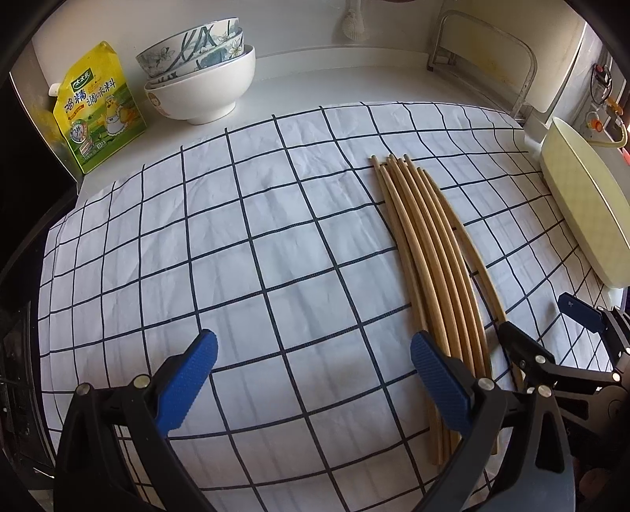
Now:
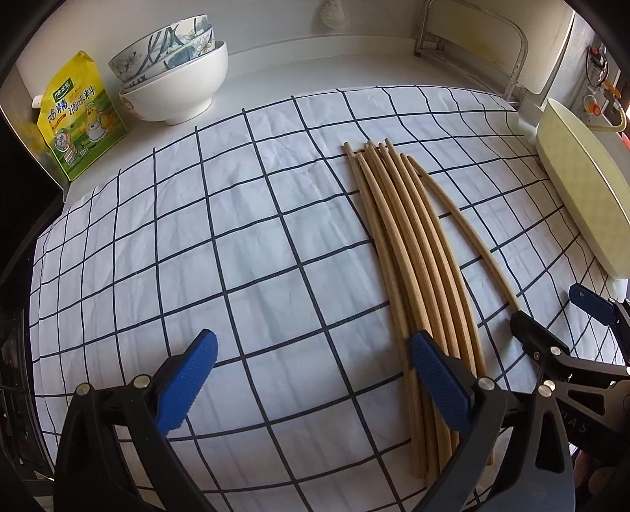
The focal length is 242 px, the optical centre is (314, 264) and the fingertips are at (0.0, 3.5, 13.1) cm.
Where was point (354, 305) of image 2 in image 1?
[385, 304]
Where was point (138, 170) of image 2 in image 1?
[164, 167]
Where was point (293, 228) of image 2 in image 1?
[328, 233]
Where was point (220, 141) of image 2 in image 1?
[251, 145]
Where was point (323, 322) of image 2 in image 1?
[359, 319]
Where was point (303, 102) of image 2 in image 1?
[331, 113]
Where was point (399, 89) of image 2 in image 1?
[418, 105]
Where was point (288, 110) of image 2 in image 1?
[317, 120]
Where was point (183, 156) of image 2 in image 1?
[213, 157]
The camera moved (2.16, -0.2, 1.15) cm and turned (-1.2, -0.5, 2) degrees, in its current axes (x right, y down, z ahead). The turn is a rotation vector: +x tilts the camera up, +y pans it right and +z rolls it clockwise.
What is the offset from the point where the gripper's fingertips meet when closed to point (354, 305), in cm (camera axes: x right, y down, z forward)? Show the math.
In image 1: (385, 304)
Lens distortion: small
Without the rotation = (385, 304) rotated by (1.2, 0.5, -2) degrees = (388, 296)
Disparity in x = 388 − 354 = 34 px
Pixels from centre = 388 − 314 = 74 px
Depth = (focal length × move right − pixels from centre × move ahead) ÷ disparity = (242 × 2.16 − 74 × 1.15) ÷ 34 = (522.72 − 85.1) ÷ 34 = 437.62 ÷ 34 = 12.9 cm
Right of the camera = (x − centre x) × depth ÷ focal length = (354 − 314) × 12.9 ÷ 242 = 2.1 cm
Down from the camera = (y − centre y) × depth ÷ focal length = (305 − 264) × 12.9 ÷ 242 = 2.2 cm
From the fingertips = (right, down, depth) − fingertips = (2.1, 2.2, 12.9) − (0.0, 3.5, 13.1) = (2.1, -1.3, -0.2) cm
Between the fingers? maybe
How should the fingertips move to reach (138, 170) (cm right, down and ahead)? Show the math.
In image 1: (164, 167)
Lens distortion: too large to triangulate
Depth ≈ 15.9 cm
Right of the camera ≈ -15.5 cm
Down from the camera ≈ -8.3 cm
From the fingertips = (right, down, depth) − fingertips = (-15.5, -8.3, 15.9) − (0.0, 3.5, 13.1) = (-15.5, -11.8, 2.8) cm
Between the fingers? no
